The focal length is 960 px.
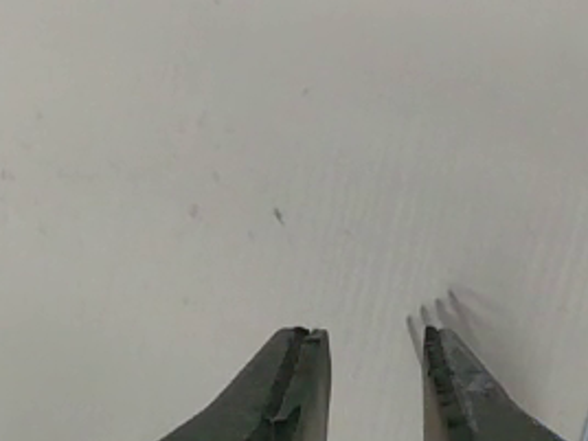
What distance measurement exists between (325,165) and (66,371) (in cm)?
13.8

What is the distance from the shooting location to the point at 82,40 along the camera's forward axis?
1.314 ft

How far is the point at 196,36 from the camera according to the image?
1.252 ft

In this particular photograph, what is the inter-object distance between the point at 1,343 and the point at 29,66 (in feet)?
0.381

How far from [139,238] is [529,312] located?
15.8 cm

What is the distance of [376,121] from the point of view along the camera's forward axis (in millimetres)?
354

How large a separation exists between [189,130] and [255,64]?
0.037 meters

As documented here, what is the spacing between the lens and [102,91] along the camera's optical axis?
396 mm

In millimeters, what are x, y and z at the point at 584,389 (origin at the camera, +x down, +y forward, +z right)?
(59, 323, 101)

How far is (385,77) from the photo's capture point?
13.91 inches

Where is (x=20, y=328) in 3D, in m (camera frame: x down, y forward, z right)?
(0.045, 0.407, -0.112)

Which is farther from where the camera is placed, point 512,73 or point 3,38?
point 3,38

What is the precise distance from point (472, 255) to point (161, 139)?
0.133 m

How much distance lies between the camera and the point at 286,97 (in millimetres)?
367

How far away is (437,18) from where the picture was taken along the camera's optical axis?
347 mm

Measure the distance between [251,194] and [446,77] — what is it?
8.7 centimetres

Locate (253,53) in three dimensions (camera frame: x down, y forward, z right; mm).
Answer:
(-64, 373, -15)

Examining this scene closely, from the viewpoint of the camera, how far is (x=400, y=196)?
350mm

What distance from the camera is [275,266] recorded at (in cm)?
36.7
